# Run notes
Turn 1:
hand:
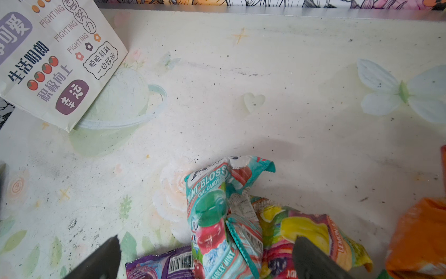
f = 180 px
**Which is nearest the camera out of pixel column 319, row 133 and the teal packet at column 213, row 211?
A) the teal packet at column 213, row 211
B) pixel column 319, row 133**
A) the teal packet at column 213, row 211

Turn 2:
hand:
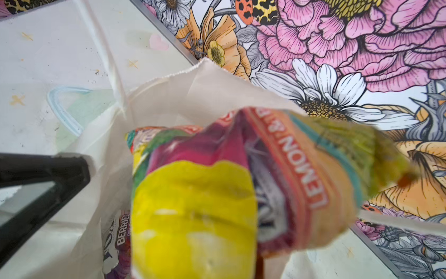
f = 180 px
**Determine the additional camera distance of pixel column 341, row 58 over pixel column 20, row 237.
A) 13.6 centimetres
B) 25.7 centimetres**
B) 25.7 centimetres

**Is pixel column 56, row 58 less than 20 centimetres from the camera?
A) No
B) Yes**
A) No

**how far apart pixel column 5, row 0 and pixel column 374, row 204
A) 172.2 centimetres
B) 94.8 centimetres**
B) 94.8 centimetres

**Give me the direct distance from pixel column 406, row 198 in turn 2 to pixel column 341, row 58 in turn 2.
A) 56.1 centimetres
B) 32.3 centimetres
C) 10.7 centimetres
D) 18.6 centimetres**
B) 32.3 centimetres

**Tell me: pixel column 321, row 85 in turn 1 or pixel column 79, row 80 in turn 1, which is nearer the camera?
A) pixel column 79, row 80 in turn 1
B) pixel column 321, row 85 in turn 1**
B) pixel column 321, row 85 in turn 1

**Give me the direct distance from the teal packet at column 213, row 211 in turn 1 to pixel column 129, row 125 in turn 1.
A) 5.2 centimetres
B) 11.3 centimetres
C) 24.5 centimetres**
C) 24.5 centimetres

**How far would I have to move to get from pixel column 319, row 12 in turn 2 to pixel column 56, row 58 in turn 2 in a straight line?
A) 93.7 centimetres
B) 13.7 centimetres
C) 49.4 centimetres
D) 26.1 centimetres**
C) 49.4 centimetres

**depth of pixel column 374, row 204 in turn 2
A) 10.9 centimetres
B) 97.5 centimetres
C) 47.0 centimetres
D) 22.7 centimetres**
C) 47.0 centimetres

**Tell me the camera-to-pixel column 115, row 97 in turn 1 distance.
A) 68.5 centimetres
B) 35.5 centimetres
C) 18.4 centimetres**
B) 35.5 centimetres

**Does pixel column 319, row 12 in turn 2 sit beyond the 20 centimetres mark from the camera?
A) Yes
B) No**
A) Yes

